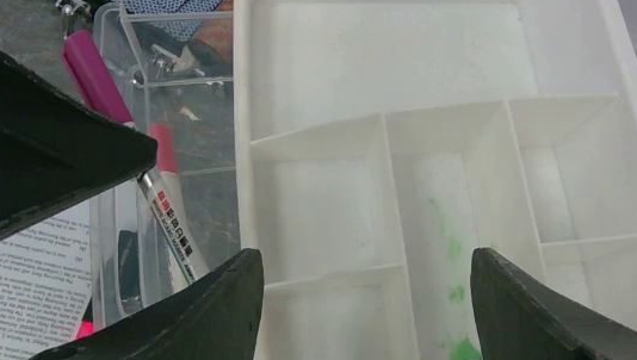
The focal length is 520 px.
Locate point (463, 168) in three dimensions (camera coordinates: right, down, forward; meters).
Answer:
(0.072, -0.006, 0.250)

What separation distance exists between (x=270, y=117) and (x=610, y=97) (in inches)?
5.98

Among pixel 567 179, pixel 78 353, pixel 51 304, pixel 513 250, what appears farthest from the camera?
pixel 51 304

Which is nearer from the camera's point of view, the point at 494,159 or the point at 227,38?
the point at 494,159

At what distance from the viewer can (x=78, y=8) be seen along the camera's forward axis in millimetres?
465

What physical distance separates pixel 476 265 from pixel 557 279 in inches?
4.39

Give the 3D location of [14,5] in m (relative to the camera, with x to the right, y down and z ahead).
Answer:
(-0.272, -0.157, 0.500)

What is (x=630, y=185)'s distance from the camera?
20.4cm

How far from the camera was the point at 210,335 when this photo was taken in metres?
0.10

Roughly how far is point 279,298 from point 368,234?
0.05 meters

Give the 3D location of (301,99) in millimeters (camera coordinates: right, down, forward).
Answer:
(-7, -39, 256)

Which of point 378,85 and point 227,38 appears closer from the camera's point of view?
point 378,85

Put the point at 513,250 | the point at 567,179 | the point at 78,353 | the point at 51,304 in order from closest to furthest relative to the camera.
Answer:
the point at 78,353, the point at 513,250, the point at 567,179, the point at 51,304

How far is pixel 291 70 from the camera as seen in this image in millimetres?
261

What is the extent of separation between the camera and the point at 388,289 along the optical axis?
0.711 ft

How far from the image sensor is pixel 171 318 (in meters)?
0.09

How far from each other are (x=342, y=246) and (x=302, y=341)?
0.04 meters

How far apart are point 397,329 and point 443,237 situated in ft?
0.17

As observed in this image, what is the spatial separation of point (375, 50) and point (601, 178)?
0.13 metres

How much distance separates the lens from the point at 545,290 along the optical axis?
0.343ft

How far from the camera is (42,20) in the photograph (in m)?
0.50

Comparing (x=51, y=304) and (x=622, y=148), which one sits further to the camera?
(x=51, y=304)

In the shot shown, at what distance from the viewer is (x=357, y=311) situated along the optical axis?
222 mm
